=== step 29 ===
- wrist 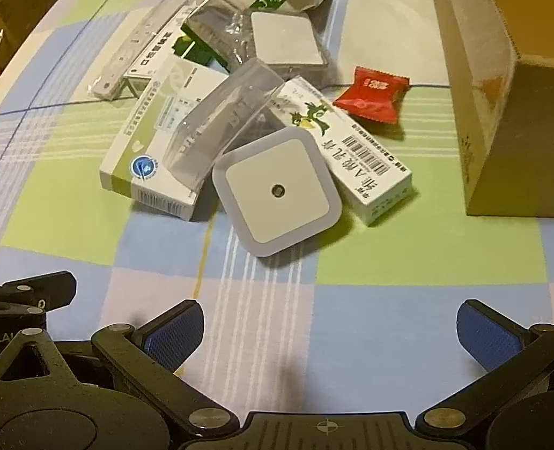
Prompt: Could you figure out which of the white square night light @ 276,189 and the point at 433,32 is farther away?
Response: the point at 433,32

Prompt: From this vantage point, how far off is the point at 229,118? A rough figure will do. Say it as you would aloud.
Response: twenty-four centimetres

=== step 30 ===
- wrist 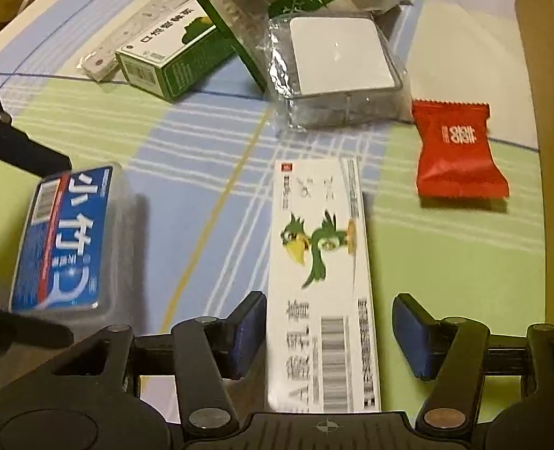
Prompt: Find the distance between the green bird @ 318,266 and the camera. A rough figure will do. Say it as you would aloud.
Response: thirteen centimetres

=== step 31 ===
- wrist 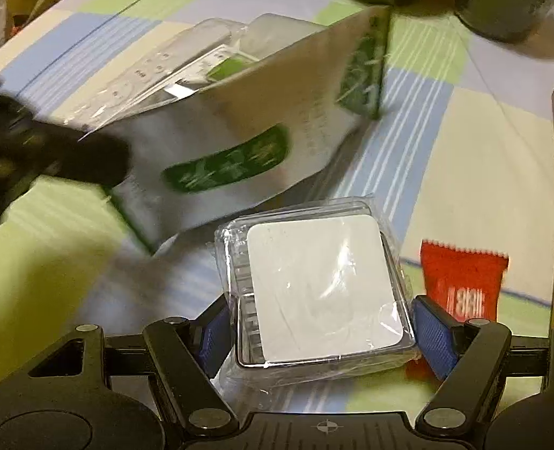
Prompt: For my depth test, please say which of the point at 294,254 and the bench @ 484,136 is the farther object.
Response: the bench @ 484,136

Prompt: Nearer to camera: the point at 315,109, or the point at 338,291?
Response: the point at 338,291

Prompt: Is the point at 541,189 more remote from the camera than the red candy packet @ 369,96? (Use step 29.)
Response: no

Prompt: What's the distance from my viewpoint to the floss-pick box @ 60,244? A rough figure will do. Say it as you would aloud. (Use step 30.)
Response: sixteen centimetres

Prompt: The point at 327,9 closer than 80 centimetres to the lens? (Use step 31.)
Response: yes

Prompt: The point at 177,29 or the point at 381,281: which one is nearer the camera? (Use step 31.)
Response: the point at 381,281

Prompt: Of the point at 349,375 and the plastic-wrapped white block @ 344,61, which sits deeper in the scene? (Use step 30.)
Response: the plastic-wrapped white block @ 344,61

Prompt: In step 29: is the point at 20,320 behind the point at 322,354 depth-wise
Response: no

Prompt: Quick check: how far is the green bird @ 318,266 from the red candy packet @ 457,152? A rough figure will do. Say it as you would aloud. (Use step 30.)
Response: ten centimetres

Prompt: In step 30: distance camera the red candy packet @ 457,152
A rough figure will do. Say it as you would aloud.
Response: eighteen centimetres

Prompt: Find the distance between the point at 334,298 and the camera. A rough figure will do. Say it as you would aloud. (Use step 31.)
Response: twelve centimetres

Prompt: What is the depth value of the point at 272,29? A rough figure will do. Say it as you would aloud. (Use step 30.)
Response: twenty-one centimetres

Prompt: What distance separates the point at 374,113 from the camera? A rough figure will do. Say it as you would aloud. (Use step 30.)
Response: twenty-one centimetres

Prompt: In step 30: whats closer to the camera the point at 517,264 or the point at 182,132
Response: the point at 517,264

